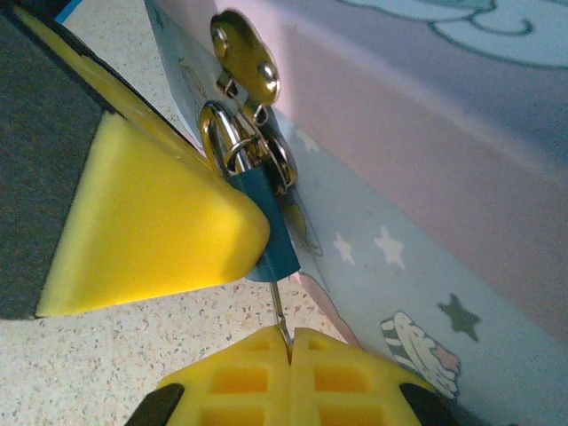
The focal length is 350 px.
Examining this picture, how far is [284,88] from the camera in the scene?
63 mm

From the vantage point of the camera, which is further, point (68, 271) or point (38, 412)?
point (38, 412)

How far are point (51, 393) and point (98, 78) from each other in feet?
0.786

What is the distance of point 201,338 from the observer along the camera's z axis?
0.186 m

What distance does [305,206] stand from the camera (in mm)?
78

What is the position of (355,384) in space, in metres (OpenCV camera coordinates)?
(0.015, 0.035, 0.072)

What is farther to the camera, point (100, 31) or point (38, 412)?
point (100, 31)

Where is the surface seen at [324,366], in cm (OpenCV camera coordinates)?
(0.8, 3.1, 7.1)

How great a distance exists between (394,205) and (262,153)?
3.6cm

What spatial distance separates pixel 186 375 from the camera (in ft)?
0.220

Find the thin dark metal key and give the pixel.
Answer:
[280,312]

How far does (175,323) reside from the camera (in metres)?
0.197

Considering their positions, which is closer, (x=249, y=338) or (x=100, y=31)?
(x=249, y=338)

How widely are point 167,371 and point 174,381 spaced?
0.141 metres

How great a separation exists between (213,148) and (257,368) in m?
0.052

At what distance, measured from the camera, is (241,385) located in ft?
0.242

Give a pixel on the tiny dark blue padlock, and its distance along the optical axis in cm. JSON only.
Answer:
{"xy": [272, 241], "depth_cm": 8.1}

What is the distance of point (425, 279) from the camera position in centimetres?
5.3

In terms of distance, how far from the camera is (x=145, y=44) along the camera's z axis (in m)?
0.336
